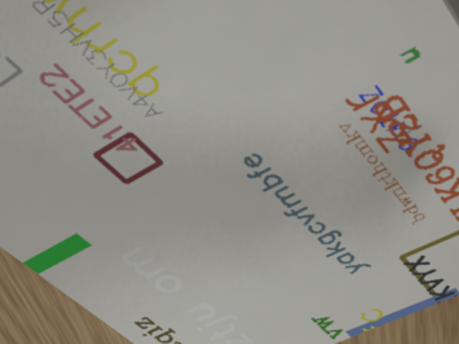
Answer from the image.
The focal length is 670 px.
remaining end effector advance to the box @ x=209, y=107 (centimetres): 5.6
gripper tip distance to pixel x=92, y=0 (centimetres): 7.2
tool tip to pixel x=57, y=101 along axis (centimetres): 5.7
